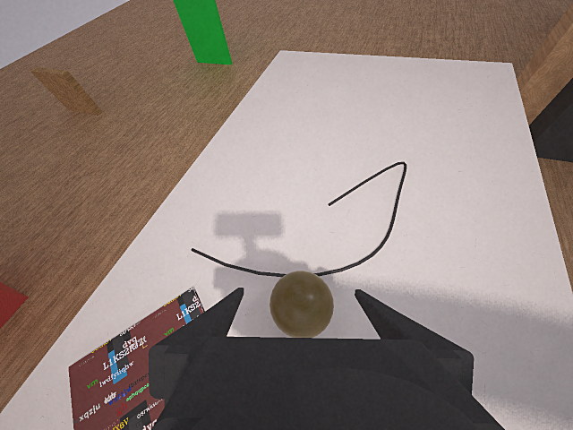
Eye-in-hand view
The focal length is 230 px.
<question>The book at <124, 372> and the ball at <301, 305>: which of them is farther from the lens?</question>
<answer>the book</answer>
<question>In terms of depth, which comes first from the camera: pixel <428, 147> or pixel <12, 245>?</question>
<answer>pixel <428, 147></answer>
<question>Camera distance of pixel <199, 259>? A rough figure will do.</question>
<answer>316 millimetres</answer>
